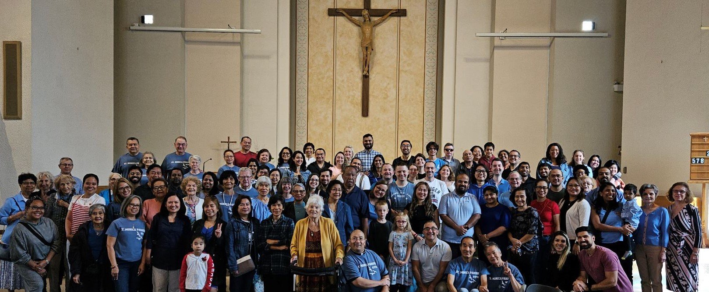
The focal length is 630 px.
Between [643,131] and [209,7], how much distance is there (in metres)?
7.08

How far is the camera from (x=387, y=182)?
624 cm

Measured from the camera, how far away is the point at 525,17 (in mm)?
10312

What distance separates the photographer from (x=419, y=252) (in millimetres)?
5535

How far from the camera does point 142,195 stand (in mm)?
5980

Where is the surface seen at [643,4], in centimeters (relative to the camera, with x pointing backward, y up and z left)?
(-948, 213, -432)

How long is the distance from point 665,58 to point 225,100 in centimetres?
679

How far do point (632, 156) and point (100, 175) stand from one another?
316 inches

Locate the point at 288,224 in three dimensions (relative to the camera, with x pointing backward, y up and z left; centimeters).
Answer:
(-546, -68, 57)

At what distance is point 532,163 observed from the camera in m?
10.4

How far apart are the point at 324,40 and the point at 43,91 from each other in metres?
4.51

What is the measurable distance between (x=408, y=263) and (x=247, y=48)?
600 cm

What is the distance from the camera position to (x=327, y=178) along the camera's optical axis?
20.3 ft

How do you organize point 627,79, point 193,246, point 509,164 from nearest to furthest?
point 193,246 → point 509,164 → point 627,79

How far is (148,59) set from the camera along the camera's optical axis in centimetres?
1030

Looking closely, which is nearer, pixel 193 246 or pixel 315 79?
pixel 193 246

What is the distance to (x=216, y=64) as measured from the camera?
1038 centimetres

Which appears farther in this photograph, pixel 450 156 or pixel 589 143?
pixel 589 143

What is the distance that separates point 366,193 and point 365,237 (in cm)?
74

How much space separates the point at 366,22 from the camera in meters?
10.5

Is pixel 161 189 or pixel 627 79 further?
pixel 627 79

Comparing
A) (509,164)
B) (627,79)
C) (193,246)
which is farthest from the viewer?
(627,79)

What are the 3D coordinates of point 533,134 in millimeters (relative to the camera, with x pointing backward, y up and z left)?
(-10398, 187, -2935)
